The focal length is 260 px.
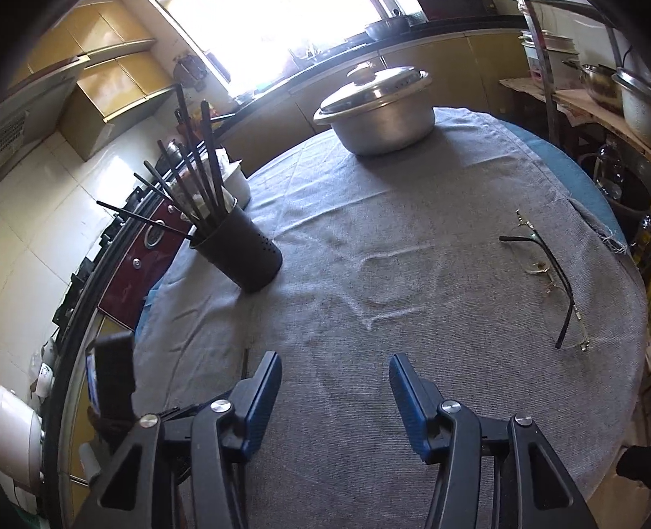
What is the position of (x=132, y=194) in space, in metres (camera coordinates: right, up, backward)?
(-0.804, 0.313, -0.820)

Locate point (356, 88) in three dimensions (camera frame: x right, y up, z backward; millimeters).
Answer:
(45, 274, -327)

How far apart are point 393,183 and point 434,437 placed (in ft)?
1.028

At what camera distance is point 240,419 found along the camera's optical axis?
2.74 inches

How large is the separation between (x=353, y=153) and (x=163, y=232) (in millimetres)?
628

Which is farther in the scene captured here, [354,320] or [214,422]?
[354,320]

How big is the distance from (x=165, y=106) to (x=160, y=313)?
1693 millimetres

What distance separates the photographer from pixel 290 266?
1.053 feet

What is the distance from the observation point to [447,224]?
236mm

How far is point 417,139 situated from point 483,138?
10.6 cm

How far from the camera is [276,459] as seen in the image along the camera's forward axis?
170mm

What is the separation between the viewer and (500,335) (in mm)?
148

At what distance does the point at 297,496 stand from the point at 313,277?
222mm

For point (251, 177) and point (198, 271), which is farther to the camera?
point (251, 177)

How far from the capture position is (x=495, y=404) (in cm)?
12.2

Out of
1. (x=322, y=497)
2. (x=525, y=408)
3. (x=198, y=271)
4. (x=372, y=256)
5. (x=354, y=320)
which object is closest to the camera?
(x=525, y=408)

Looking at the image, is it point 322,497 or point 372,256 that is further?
point 372,256

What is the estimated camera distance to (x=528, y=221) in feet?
0.607

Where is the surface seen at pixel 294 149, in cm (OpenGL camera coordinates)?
(-8.5, 31.4, -64.8)

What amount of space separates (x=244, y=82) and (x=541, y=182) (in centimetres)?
178.9

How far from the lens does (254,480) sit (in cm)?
16.3

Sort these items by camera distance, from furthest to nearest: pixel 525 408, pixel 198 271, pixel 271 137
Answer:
pixel 271 137 → pixel 198 271 → pixel 525 408

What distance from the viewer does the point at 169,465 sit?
0.052 m
